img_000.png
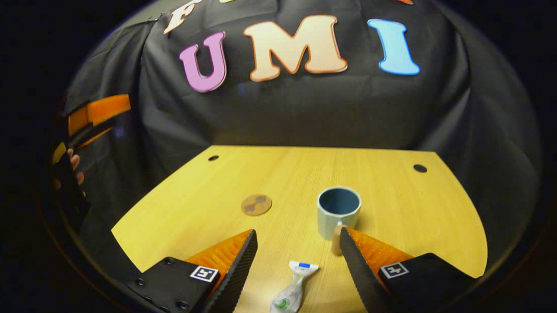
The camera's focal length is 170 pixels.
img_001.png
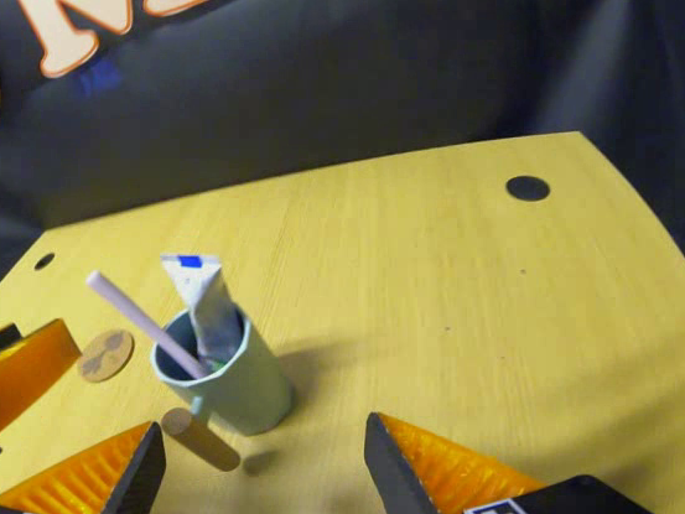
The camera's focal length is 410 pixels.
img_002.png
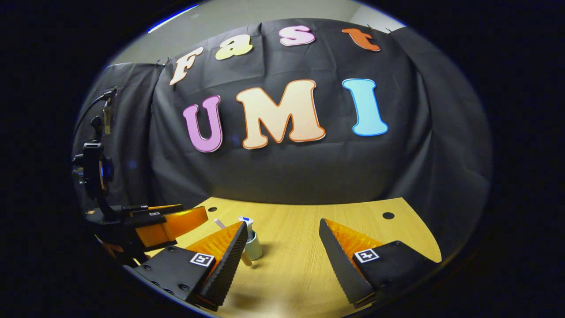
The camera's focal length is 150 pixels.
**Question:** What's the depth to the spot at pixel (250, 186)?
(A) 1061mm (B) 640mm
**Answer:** B

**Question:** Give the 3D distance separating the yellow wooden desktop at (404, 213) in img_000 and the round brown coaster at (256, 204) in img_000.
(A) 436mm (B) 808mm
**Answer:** A

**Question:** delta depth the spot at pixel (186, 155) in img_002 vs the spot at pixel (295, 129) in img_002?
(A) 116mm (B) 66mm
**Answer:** A

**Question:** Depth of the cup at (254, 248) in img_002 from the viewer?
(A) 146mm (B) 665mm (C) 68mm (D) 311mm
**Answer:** D

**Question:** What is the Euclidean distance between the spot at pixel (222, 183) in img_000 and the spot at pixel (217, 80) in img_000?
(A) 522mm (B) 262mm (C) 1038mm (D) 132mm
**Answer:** A

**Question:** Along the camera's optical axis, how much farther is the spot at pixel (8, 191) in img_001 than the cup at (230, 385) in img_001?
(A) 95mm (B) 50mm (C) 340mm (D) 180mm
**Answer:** C

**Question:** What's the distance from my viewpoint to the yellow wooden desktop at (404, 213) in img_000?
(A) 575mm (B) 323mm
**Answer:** B

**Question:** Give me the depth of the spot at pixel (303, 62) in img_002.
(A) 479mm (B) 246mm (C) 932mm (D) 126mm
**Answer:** A

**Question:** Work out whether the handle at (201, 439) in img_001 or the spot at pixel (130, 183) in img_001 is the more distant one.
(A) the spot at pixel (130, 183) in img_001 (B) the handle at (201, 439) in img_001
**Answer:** A

